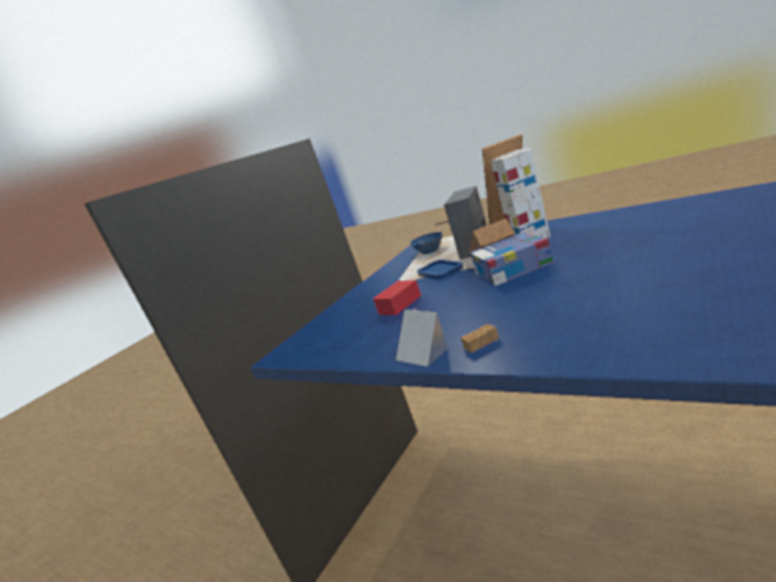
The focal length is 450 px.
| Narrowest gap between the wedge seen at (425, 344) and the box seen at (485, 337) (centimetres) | 2.8 |
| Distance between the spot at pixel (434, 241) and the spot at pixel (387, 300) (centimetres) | 36.2 |
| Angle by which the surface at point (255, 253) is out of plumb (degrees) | 0 |
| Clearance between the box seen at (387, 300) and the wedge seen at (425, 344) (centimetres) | 15.6 |
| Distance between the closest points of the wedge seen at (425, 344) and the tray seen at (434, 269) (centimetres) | 29.3 |
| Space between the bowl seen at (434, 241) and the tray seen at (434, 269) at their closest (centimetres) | 9.4 |
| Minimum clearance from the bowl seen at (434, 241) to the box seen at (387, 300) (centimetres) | 25.1 |
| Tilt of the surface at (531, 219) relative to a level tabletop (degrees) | 90 |
